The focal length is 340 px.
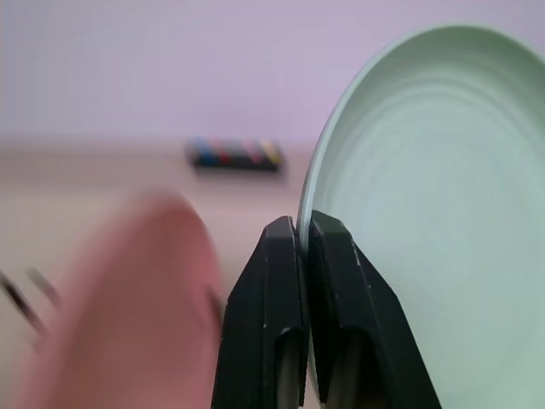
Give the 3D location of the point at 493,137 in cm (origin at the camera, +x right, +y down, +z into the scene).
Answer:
(10.3, -2.9, 15.0)

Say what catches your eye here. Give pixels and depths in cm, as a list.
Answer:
- green plate [426,221]: 13.2 cm

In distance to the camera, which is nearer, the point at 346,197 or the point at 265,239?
the point at 265,239

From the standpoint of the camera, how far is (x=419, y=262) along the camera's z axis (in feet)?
0.420

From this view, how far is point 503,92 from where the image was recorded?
0.484ft

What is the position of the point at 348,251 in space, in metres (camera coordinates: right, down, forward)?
(0.018, 0.011, 0.073)

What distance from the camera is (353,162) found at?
0.125m

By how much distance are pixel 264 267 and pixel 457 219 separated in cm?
10.5

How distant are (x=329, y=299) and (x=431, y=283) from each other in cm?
8.2

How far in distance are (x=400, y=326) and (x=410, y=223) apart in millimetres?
76

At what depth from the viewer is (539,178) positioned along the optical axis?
15.7cm

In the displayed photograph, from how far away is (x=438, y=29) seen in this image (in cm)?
12.1

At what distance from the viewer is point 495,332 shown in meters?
0.139

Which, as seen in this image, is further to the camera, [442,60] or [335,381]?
[442,60]

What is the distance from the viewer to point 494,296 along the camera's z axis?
0.459 ft

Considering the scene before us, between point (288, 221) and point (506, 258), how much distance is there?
4.63 inches

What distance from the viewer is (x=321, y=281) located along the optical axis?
0.232ft
